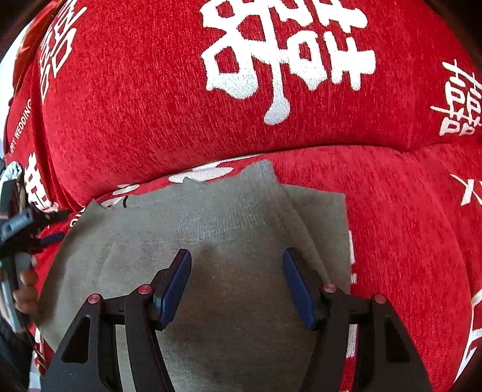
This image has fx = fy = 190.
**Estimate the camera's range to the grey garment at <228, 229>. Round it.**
15 cm

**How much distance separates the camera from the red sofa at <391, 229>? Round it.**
12 cm

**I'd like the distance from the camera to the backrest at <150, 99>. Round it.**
17 cm

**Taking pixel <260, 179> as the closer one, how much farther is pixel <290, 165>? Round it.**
4 cm

